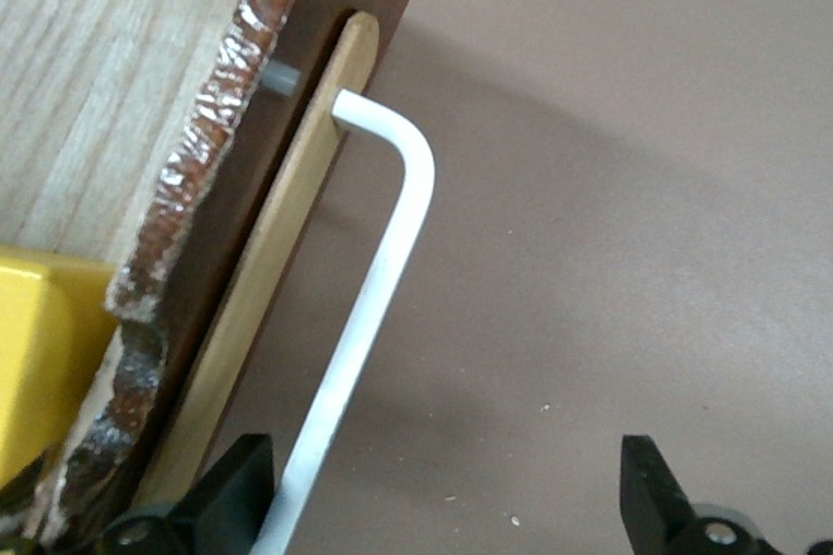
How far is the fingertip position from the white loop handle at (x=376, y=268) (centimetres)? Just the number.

6.7

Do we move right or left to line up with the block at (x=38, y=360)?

left

